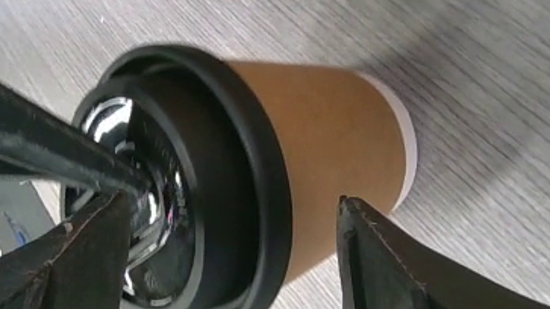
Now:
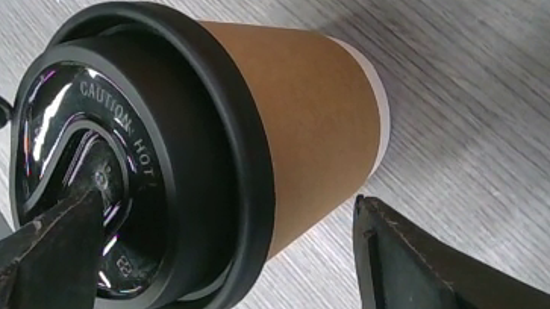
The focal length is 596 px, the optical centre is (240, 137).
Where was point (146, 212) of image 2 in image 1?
moved
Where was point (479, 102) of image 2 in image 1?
[456, 100]
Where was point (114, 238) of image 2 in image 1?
moved
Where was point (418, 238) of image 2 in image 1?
on the gripper
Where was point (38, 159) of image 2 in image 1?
moved
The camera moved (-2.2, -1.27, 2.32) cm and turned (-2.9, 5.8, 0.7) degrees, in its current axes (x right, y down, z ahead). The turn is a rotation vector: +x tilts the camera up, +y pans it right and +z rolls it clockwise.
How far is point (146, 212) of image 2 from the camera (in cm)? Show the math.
In image 1: it moved, so can't triangulate
Depth by eye ≈ 12.9 cm
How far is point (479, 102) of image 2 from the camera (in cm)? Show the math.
In image 1: (456, 100)
Lens distortion: small
Corrected for the turn = (456, 100) rotated by (2.9, -5.8, -0.7) degrees = (390, 69)
Disparity in x = 390 − 479 = -89 px
Pixels from centre = 390 − 240 = 150 px
Depth = (focal length × move right − pixels from centre × move ahead) ÷ disparity = (596 × (-2.2) − 150 × 2.32) ÷ (-89) = (-1311.2 − 348) ÷ (-89) = -1659.2 ÷ (-89) = 18.6 cm
